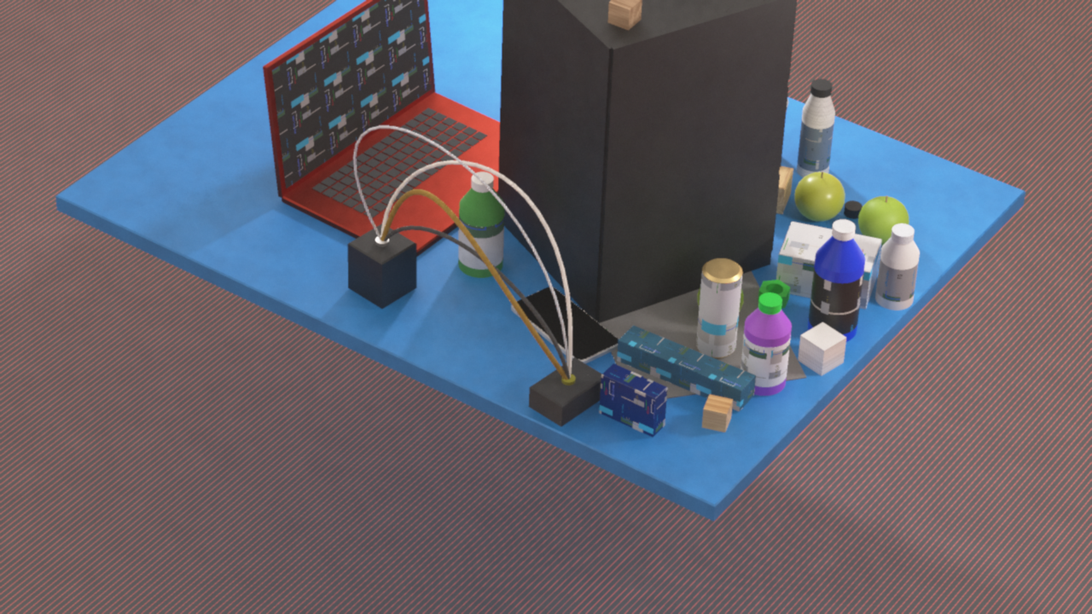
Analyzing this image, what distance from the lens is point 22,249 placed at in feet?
17.109

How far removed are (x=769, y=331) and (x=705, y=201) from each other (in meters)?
0.238

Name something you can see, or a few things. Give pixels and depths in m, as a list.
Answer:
- block (821, 349): 3.962 m
- phone (583, 326): 4.038 m

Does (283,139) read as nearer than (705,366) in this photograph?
No

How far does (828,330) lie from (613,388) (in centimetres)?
32.3

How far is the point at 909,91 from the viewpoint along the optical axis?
568.9cm

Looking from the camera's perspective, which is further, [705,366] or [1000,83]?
[1000,83]

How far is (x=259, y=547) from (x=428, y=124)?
736 mm

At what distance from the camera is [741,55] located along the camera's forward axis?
391.0 centimetres

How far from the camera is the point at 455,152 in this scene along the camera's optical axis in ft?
14.247

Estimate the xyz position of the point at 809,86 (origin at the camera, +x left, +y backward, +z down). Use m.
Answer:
(-0.500, -5.692, -0.419)

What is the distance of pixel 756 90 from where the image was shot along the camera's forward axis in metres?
3.962

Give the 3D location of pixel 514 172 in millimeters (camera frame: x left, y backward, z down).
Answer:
(44, -4144, -186)

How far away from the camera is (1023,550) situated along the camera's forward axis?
4.686 m

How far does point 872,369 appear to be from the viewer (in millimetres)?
5027

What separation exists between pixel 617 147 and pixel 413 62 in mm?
605

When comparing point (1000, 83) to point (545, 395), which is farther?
point (1000, 83)

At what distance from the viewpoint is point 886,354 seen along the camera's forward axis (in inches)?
199.23
